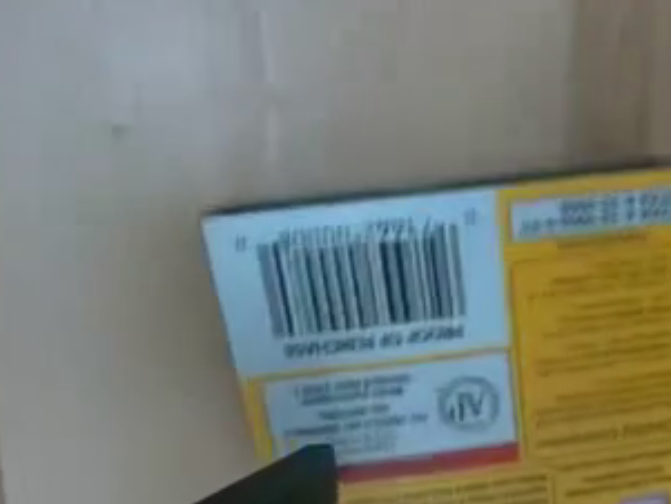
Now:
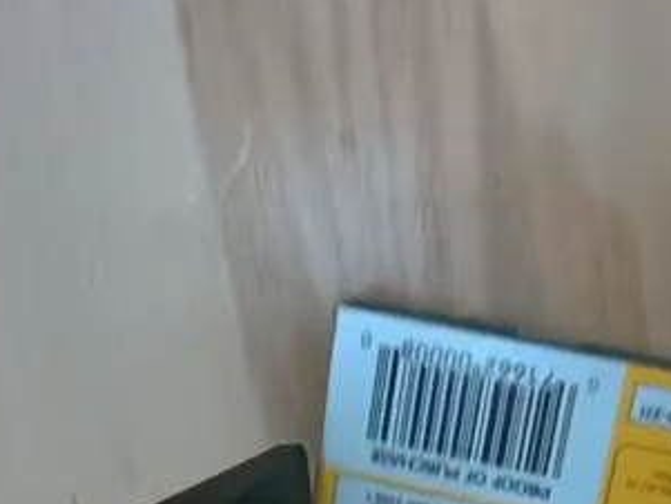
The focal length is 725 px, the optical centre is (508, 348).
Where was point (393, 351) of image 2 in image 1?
moved
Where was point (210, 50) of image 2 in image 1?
out of view
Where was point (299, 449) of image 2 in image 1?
on the gripper
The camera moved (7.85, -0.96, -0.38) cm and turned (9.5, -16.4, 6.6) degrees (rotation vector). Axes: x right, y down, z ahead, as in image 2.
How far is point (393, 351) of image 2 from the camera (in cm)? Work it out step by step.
Same point in image 1: it moved, so can't triangulate
Depth by eye ~ 9.6 cm
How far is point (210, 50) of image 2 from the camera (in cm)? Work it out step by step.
Same point in image 1: out of view, so can't triangulate
Depth by eye ~ 10.6 cm
